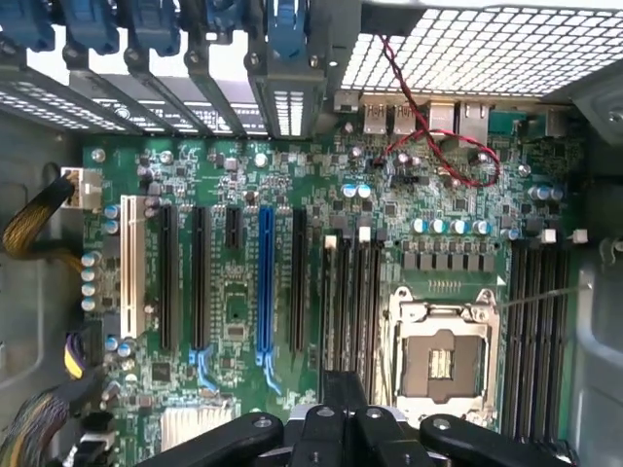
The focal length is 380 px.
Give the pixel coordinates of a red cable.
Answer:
[439,146]

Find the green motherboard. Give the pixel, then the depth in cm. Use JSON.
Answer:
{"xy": [234, 311], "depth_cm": 24.7}

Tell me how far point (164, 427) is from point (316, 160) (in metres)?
0.20

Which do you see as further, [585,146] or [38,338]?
[585,146]

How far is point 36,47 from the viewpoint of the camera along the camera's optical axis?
123 mm

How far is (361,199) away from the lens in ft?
0.81

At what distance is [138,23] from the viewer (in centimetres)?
11.6

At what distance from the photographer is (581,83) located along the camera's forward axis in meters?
0.18

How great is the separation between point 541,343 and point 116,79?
28.1 cm

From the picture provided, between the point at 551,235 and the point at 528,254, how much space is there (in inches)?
0.83

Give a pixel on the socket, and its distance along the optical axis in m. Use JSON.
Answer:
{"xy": [441, 358], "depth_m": 0.253}

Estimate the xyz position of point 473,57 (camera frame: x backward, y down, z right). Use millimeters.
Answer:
(-160, -76, 69)

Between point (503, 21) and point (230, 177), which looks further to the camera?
point (230, 177)

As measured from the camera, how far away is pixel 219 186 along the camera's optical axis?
0.793 ft

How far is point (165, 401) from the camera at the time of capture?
9.77 inches

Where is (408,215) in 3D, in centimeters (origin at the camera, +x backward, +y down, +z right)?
(-24.7, -1.5, 6.3)

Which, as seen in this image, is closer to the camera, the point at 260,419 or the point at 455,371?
the point at 260,419

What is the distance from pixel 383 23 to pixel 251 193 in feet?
0.48

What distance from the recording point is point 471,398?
0.832 feet

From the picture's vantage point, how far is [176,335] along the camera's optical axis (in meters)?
0.24
